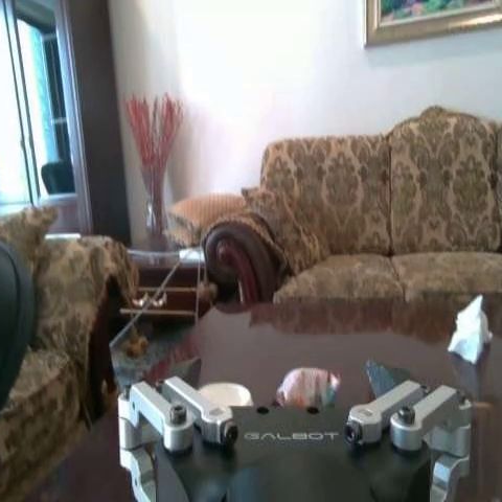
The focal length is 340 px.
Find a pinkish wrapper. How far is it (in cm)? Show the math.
Pixel: (306, 387)
Endpoints: (279, 388), (338, 388)
Span in the image = 338 - 279 = 59 px
Actual span ≈ 8.8 cm
Depth = focal length · actual span / span in the image = 340 · 8.8 / 59 = 50.7 cm
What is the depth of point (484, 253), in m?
1.634
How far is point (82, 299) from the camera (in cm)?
104.8
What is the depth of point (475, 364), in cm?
60.5
